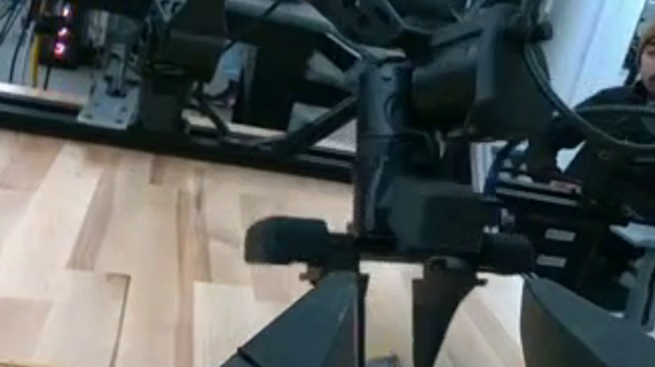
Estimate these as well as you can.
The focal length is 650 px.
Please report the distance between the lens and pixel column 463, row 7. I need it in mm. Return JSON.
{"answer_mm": 381}
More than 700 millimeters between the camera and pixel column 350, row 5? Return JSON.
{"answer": false}
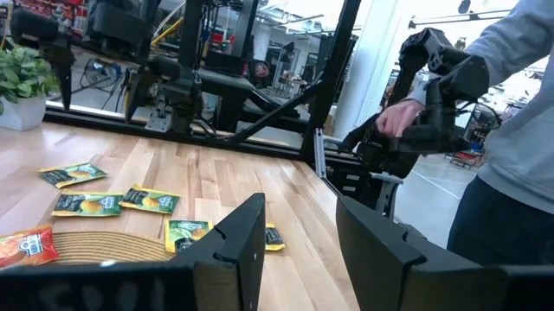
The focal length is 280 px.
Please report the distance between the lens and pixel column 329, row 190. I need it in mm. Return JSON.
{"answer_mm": 684}
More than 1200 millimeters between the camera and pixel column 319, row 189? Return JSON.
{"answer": false}
